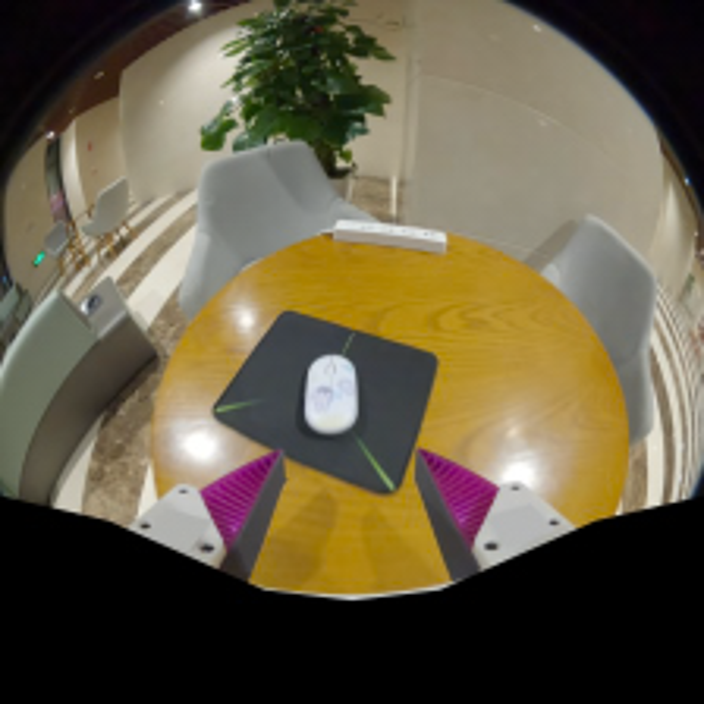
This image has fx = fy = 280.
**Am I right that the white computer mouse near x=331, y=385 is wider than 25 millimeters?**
yes

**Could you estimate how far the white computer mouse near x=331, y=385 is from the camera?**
approx. 31.5 centimeters

